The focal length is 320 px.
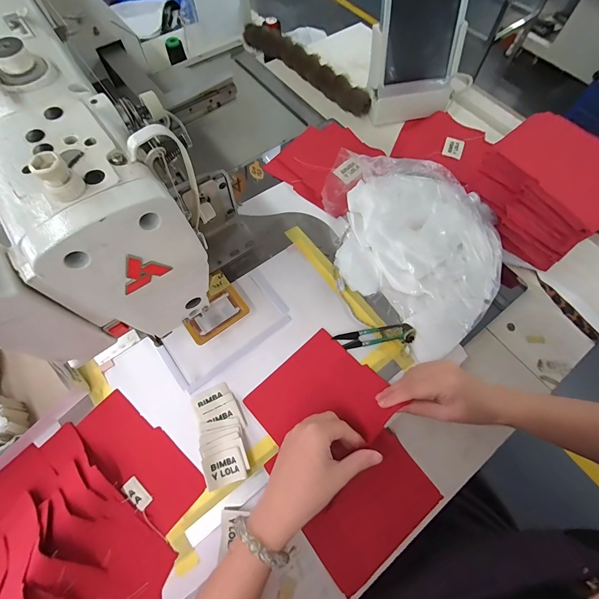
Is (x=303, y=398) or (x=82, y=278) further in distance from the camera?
(x=303, y=398)

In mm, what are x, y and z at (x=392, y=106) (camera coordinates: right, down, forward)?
(174, -360, 589)

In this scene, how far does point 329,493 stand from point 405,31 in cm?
68.1

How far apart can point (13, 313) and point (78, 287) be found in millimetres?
39

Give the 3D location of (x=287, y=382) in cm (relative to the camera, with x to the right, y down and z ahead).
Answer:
(-1.5, 10.6, 40.4)

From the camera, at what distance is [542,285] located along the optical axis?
0.48m

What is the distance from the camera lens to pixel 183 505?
0.35 m

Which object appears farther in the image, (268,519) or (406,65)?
(406,65)

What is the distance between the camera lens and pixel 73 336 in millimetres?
258

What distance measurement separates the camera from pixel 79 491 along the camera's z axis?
13.21 inches

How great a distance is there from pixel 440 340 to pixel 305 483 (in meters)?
0.26

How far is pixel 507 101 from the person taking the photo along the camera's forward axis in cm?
219.8

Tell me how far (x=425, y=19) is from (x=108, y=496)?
2.637 feet

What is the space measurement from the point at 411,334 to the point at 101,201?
0.37m

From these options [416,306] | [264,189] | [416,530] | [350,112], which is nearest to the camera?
[416,530]

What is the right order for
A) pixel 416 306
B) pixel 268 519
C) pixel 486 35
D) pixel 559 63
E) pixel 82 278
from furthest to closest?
1. pixel 559 63
2. pixel 486 35
3. pixel 416 306
4. pixel 268 519
5. pixel 82 278

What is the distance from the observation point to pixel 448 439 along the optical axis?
0.40 metres

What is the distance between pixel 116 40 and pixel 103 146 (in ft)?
1.86

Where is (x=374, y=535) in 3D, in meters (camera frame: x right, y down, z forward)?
(0.081, 0.256, 0.342)

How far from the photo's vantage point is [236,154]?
564mm

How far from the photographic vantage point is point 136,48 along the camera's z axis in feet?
2.00

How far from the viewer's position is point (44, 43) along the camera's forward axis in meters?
0.27

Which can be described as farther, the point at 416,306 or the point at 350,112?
the point at 350,112
